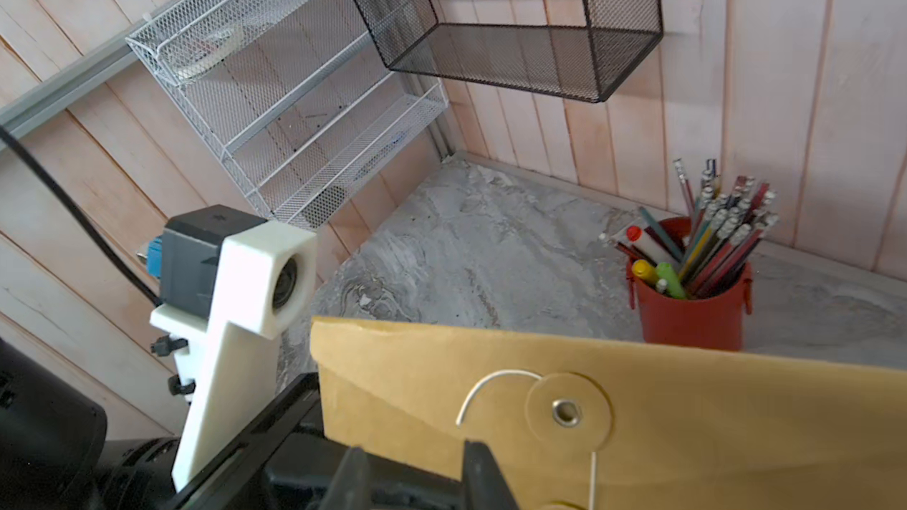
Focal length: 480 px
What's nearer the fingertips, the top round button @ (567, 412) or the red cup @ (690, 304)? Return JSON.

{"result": "top round button"}

